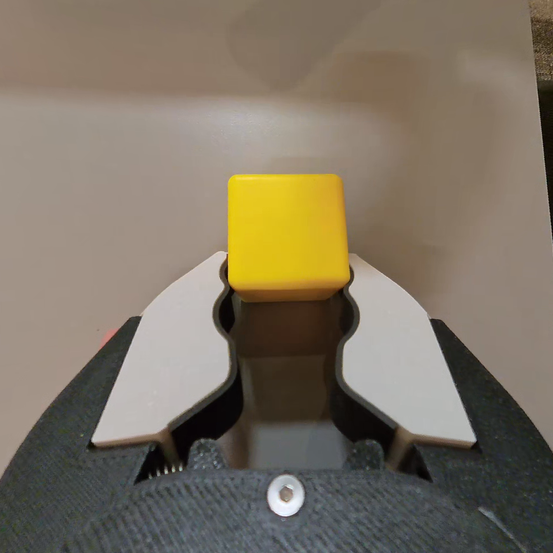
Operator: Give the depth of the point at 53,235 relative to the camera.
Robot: about 15.1 cm
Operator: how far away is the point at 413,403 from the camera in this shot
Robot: about 6.6 cm
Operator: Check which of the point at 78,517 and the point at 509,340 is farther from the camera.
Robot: the point at 509,340
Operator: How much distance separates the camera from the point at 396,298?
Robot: about 9.8 cm
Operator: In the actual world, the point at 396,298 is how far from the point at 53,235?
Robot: about 15.3 cm
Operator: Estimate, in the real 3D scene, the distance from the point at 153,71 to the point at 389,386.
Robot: about 18.7 cm
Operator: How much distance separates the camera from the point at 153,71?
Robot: about 16.8 cm
